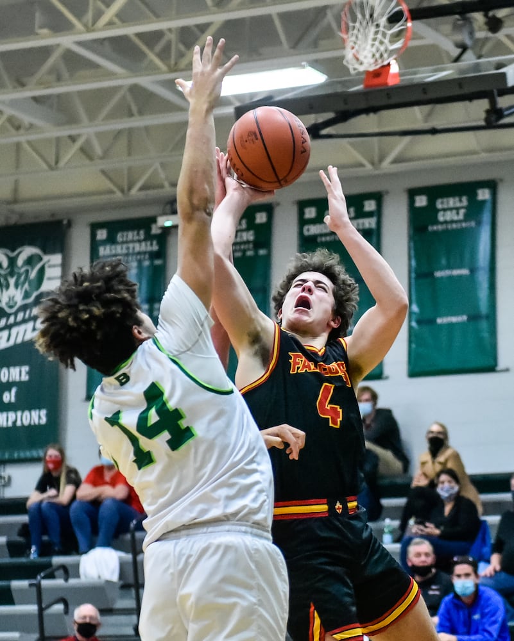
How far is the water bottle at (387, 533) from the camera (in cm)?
1140.6
